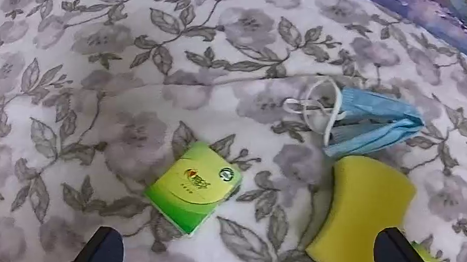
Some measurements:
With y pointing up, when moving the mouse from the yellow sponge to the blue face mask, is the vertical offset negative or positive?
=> positive
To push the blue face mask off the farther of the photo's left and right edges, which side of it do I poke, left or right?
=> right
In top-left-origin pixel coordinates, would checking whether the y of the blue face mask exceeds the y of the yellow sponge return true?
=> no
